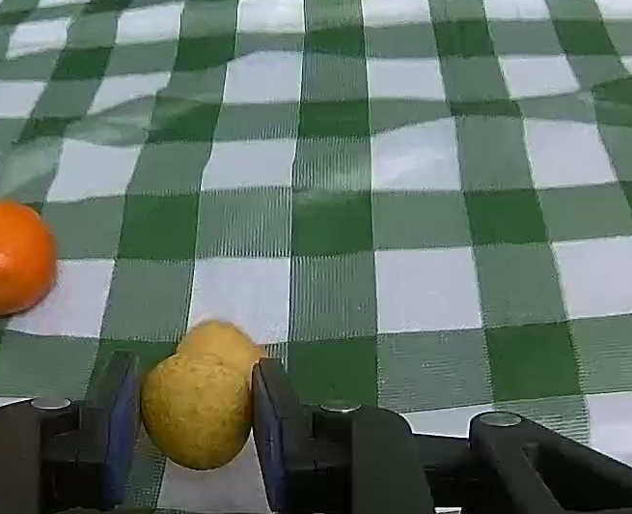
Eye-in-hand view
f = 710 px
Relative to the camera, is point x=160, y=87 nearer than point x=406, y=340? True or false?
False

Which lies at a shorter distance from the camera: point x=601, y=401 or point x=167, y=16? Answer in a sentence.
Weighing point x=601, y=401 against point x=167, y=16 for camera distance, the nearer is point x=601, y=401.

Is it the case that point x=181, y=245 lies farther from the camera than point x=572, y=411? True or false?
True

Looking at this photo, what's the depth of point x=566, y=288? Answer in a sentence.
The distance between the lens and point x=566, y=288 is 23.0 centimetres.

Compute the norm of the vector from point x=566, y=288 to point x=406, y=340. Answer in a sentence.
A straight line from point x=566, y=288 to point x=406, y=340 would be 5.7 centimetres long.

